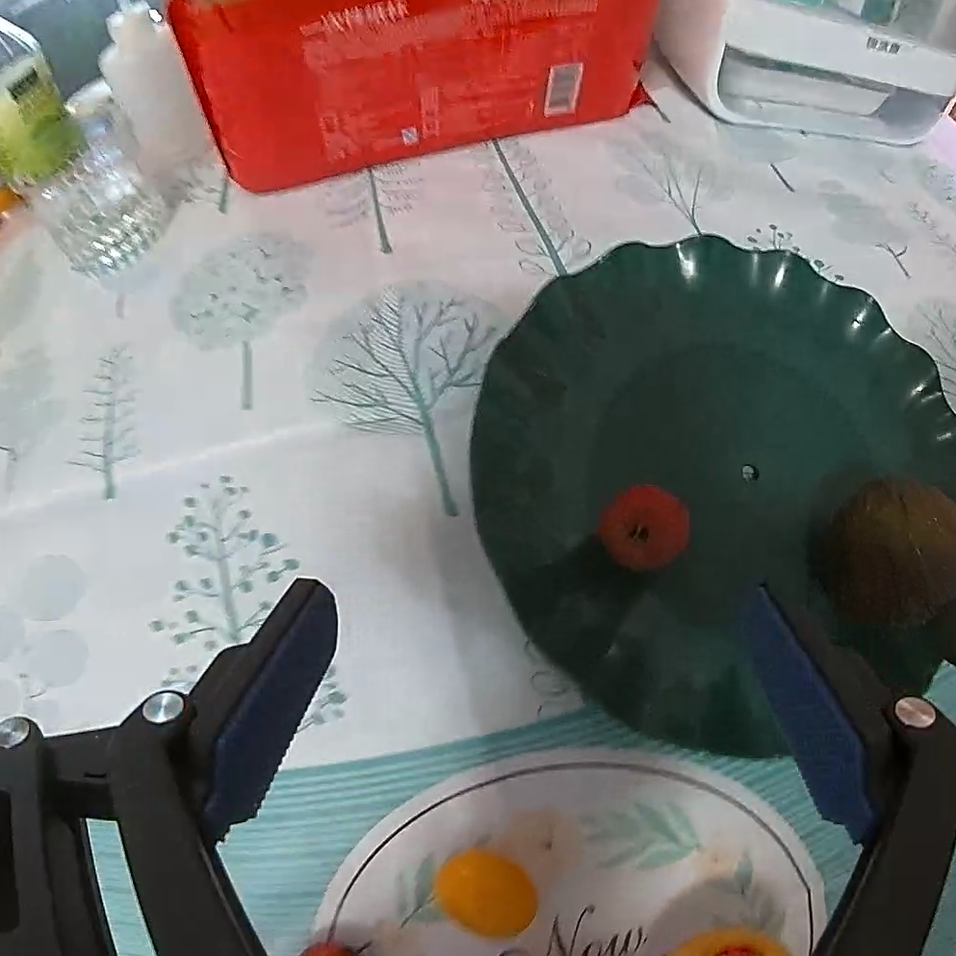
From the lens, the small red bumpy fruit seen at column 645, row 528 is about 20.7 centimetres away.
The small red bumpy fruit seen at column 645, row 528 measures 3.2 centimetres across.
